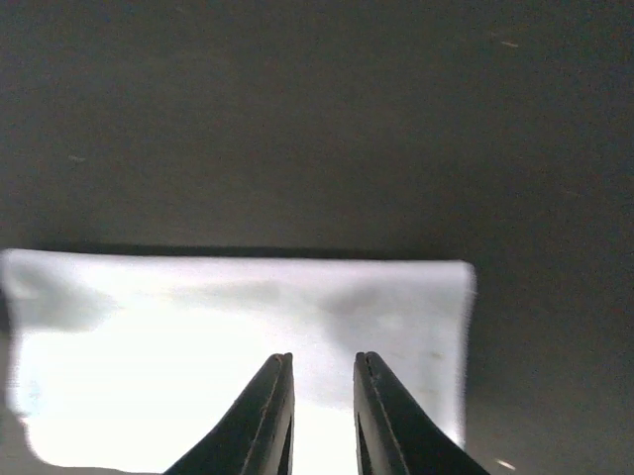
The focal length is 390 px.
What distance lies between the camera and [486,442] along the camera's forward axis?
0.116 metres

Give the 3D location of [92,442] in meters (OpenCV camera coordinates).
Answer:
(-0.073, 0.068, 0.127)

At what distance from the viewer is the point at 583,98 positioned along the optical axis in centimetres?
10.7

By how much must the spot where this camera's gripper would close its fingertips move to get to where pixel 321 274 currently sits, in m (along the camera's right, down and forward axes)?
(0.000, -0.023, 0.020)

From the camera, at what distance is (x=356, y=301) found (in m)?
0.115

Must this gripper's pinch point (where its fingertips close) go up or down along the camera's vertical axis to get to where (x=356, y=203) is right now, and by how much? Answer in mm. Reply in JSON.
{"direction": "up", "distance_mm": 44}

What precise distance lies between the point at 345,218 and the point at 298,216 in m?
0.014

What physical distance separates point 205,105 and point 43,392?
10.8 centimetres

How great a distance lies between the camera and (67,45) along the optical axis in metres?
0.120

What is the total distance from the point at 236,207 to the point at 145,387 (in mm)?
65

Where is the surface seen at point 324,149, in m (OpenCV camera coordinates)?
(0.003, -0.026, 0.115)

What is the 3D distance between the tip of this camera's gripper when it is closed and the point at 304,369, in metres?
0.024

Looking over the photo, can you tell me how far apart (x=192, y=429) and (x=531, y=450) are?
104 millimetres

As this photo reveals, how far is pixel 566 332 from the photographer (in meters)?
0.112

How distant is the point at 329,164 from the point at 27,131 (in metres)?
0.098

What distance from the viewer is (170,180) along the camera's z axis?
0.120 meters

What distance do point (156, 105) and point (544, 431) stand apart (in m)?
0.153

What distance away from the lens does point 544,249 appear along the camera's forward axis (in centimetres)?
11.1

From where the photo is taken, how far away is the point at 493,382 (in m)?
0.115

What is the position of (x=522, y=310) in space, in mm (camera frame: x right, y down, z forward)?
(61, 21, 113)

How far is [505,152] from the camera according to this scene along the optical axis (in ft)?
0.362

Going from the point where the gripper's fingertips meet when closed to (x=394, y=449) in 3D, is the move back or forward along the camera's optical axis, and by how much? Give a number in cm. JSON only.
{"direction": "back", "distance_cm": 4.1}
